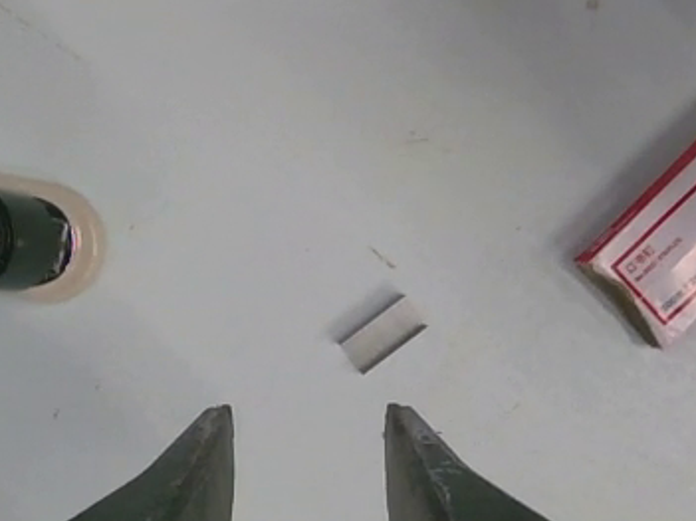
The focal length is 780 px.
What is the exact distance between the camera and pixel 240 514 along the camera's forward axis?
248mm

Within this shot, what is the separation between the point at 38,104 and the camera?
23.9 cm

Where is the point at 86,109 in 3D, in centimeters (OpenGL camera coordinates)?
(-8.0, 4.6, -24.0)

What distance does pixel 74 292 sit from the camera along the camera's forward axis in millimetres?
240

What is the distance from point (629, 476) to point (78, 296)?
7.56 inches

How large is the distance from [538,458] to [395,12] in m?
0.15

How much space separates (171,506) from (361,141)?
16.7 cm

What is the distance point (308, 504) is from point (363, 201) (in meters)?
0.10

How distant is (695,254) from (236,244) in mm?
144

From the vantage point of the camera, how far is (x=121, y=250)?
0.795ft

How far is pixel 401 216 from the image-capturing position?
0.818 feet

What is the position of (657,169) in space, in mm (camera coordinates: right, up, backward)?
(100, 29, -256)

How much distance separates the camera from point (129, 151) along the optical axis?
0.24m

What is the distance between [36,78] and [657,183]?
0.646 ft

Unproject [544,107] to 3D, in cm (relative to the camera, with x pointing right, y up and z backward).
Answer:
(6.2, 4.8, -25.2)

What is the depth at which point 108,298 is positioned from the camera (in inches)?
9.53

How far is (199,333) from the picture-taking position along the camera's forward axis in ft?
0.80

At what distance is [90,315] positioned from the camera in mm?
242
